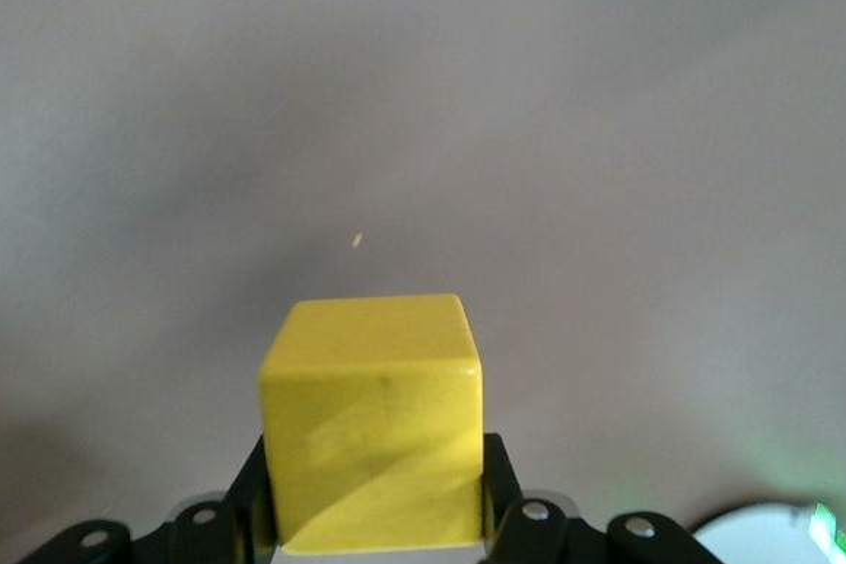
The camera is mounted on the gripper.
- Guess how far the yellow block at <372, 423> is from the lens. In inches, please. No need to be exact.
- That's 5in.
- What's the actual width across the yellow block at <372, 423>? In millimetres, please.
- That'd be about 48mm.
